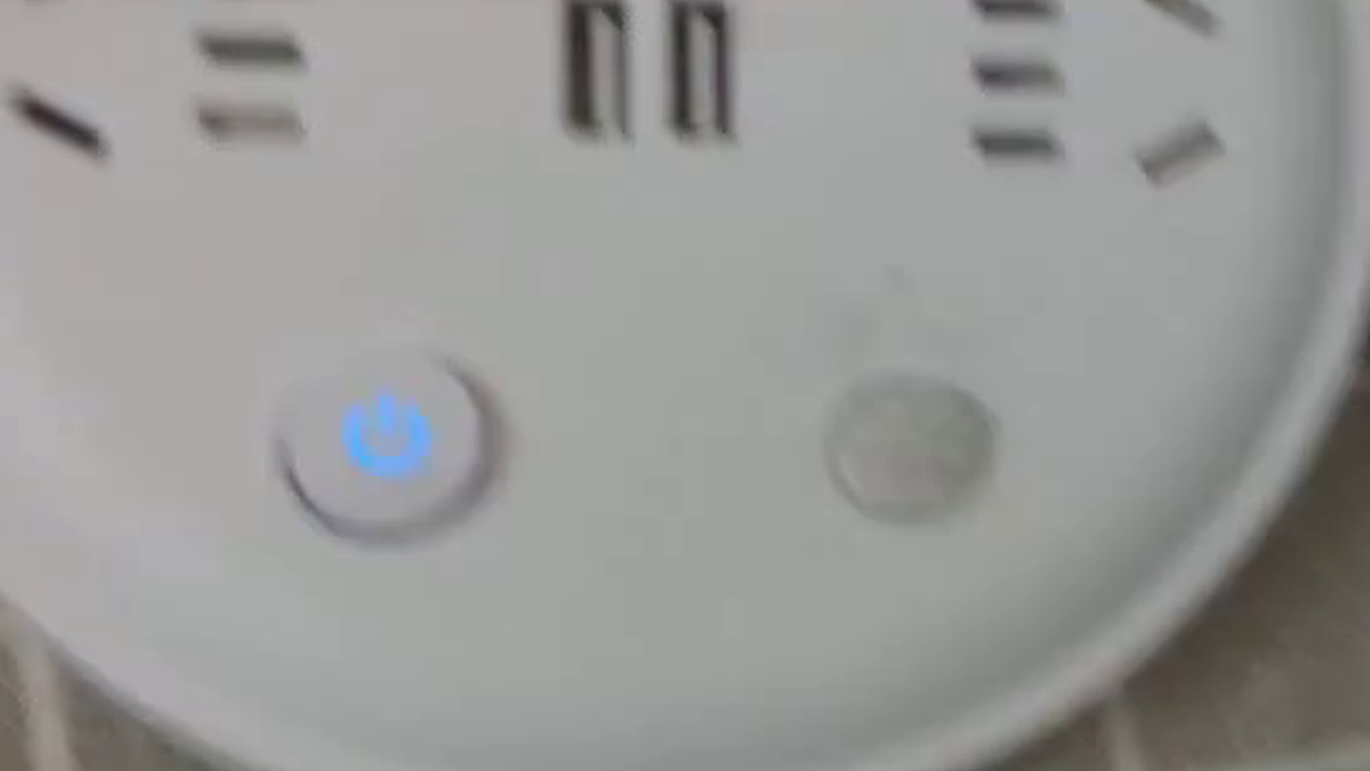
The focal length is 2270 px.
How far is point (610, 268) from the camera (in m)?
0.184
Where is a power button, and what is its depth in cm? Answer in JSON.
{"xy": [386, 444], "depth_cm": 17.8}
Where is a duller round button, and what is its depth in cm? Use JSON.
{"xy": [907, 449], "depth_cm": 18.8}
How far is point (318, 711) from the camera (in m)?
0.177
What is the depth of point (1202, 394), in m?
0.195
